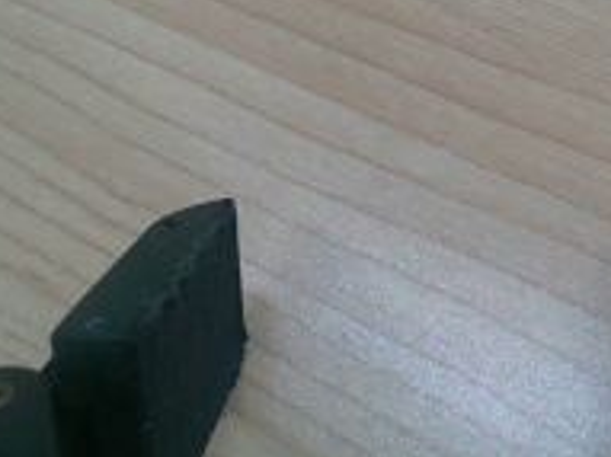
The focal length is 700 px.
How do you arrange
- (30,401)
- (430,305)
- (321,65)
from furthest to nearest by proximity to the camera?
(321,65), (430,305), (30,401)

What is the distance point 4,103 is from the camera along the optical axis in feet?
0.456

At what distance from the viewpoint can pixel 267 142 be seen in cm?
12.7

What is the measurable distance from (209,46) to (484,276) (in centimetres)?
7.1

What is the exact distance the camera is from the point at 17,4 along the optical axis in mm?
151

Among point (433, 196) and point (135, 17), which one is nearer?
point (433, 196)

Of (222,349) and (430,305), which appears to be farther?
(430,305)

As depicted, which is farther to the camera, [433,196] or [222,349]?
[433,196]

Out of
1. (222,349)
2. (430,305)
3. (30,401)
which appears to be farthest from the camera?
(430,305)

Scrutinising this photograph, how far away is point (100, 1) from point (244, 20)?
0.031 metres

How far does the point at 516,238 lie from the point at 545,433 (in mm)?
32

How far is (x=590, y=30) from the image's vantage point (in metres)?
0.130

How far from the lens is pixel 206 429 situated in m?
0.083

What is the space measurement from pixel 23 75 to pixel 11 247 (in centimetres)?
3.8

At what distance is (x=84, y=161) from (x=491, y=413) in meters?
0.083

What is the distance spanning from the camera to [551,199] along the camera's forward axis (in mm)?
114

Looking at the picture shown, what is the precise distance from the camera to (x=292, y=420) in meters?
0.104

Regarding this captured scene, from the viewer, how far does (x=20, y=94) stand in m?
0.140

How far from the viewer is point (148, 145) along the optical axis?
0.130 m

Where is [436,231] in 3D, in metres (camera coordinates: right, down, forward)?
(0.022, 0.001, 0.114)

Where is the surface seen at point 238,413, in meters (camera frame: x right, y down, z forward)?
(-0.009, 0.027, 0.106)

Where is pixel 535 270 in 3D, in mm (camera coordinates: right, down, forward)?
(37, 7, 109)

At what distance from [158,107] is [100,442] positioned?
0.078m
